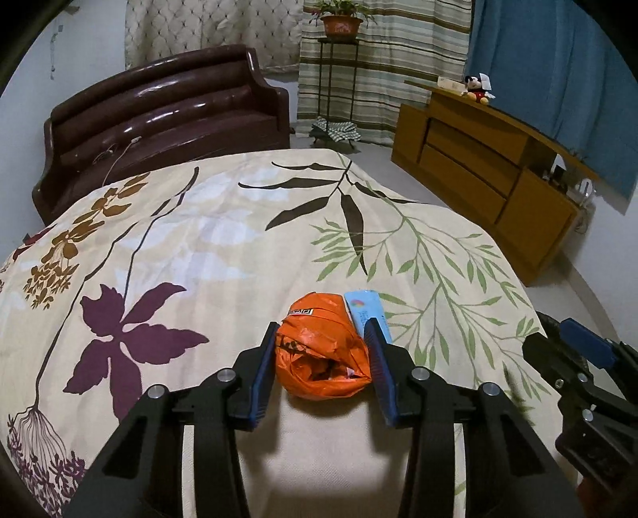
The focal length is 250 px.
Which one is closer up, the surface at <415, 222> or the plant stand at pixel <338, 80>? the surface at <415, 222>
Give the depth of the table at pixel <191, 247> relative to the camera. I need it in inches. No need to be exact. 7 in
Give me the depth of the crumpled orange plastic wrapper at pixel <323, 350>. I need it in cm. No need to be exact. 10 cm
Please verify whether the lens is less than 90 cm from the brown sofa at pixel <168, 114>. nope
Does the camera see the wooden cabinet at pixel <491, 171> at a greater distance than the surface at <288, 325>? yep
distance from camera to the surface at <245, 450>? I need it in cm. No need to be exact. 9 cm
